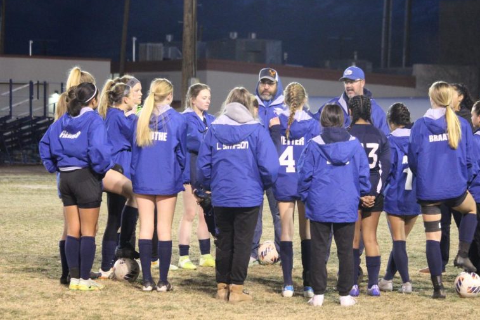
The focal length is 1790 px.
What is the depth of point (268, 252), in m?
21.078
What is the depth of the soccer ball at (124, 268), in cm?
1818.7
